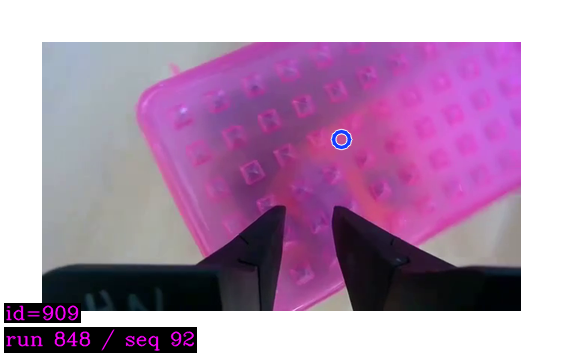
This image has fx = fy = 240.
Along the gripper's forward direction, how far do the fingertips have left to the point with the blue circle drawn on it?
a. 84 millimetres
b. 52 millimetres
b
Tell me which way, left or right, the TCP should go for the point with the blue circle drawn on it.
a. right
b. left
a
